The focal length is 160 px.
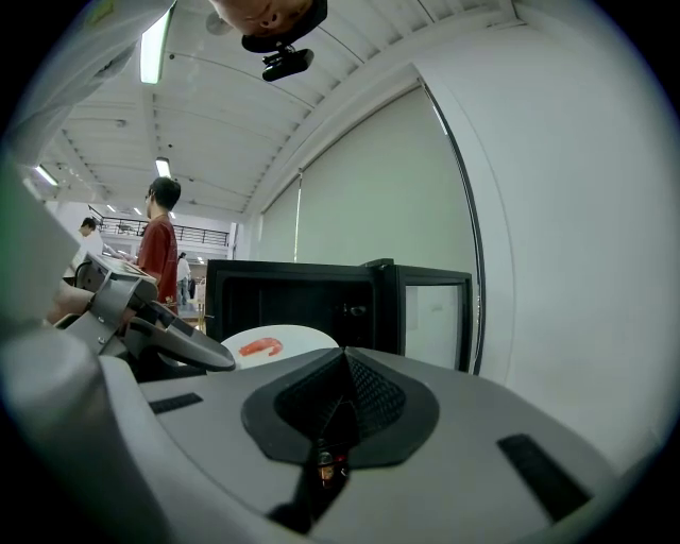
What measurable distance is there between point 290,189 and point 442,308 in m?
2.58

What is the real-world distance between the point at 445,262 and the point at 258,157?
2.99m

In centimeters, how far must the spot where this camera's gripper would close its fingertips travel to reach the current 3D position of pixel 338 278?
21.7

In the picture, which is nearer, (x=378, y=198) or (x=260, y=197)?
(x=378, y=198)

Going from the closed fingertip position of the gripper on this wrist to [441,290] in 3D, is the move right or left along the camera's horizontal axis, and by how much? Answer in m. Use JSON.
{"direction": "right", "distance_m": 0.286}

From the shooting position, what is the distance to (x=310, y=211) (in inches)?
68.80

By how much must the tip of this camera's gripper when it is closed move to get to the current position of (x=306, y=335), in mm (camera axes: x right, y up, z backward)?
(-40, -31, -90)

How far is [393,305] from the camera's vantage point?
0.995ft

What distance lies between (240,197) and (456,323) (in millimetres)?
4358

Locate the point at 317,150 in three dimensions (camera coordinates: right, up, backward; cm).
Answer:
(-31.5, 147.7, -169.1)

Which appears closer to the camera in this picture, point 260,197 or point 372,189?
point 372,189

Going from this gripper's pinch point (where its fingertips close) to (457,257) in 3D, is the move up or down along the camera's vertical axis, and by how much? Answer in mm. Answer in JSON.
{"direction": "up", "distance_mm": 114}

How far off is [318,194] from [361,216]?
776mm

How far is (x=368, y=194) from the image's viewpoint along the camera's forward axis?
1136mm

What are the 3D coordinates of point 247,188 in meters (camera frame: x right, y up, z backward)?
(-2.073, 1.771, -2.953)

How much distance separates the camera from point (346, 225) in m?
1.28

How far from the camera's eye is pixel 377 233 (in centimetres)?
104.8

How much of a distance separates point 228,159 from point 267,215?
129.2 cm

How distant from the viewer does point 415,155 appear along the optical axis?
853mm

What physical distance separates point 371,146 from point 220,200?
387.7cm

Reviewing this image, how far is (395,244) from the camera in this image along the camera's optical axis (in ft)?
3.08

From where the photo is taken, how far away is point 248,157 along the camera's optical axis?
6.876 feet

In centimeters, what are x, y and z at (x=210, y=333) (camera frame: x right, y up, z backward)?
(-24.1, -11.5, -23.4)

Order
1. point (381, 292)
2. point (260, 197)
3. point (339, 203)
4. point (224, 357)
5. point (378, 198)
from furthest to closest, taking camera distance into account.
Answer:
point (260, 197), point (339, 203), point (378, 198), point (381, 292), point (224, 357)

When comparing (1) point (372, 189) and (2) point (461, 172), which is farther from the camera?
(1) point (372, 189)

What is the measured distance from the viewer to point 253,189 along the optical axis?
3.03 meters

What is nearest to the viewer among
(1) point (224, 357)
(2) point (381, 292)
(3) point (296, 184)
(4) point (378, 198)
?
(1) point (224, 357)
